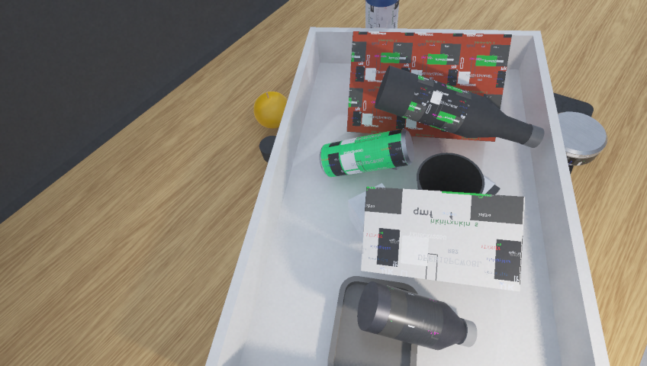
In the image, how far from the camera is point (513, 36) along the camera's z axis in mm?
627

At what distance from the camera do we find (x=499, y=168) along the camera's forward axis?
57.1 centimetres

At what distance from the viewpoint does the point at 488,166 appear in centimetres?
57.5

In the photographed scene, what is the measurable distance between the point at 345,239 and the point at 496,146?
0.29 m

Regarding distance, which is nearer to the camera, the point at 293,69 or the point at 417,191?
the point at 417,191

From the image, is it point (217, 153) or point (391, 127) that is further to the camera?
point (217, 153)

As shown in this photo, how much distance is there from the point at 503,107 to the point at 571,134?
0.392 ft

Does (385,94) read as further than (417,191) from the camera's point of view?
Yes

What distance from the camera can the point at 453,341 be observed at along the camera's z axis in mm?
410

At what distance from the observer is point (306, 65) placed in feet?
2.11

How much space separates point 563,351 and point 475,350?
95mm

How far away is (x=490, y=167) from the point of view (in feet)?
1.88

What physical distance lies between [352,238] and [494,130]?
0.803ft

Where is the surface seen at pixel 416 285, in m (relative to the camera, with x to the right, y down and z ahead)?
(0.123, 0.136, 0.488)

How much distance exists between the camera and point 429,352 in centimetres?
44.4

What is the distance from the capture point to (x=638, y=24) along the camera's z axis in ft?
2.35

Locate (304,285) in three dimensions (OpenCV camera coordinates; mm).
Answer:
(-26, 140, 504)
